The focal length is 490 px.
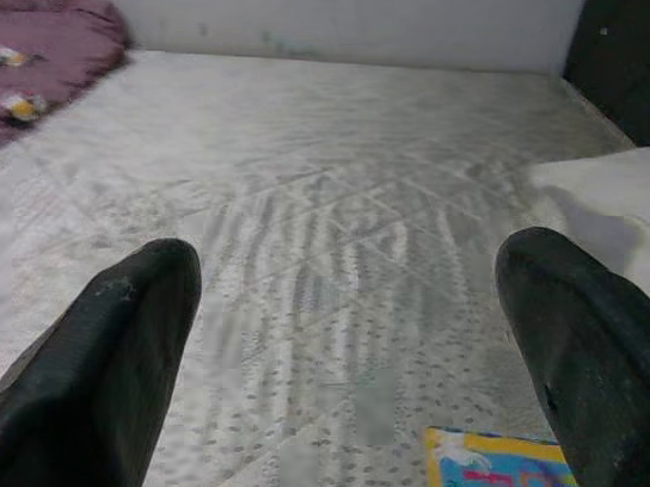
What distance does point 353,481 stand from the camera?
42.4 cm

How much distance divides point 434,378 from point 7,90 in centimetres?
105.2

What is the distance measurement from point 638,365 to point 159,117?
1.085 meters

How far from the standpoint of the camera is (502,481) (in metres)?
0.429

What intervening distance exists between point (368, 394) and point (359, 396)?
1.0cm

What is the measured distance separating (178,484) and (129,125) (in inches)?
30.73

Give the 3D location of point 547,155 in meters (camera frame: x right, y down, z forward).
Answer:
(0.437, -0.172, 0.958)

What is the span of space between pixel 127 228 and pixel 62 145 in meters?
0.336

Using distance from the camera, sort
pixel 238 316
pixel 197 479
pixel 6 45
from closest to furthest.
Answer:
pixel 197 479 < pixel 238 316 < pixel 6 45

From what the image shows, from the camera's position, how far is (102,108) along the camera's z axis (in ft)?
3.498

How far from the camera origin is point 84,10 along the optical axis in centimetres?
132.1

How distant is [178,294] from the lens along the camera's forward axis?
9.1 centimetres

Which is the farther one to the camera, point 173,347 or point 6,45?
point 6,45

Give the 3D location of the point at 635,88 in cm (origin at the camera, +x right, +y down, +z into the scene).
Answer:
(64.5, -32.2, 101.4)

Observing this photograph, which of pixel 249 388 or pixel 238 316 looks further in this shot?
pixel 238 316

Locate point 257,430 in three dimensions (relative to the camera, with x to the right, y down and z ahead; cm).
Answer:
(-6.3, 17.4, 45.8)

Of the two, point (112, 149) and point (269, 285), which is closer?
point (269, 285)

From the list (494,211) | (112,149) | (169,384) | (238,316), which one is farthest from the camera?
(112,149)

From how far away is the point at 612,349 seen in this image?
0.215ft

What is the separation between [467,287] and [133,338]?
23.98 inches

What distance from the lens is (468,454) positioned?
447 millimetres

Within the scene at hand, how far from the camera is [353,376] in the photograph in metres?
0.513

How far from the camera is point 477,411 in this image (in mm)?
489
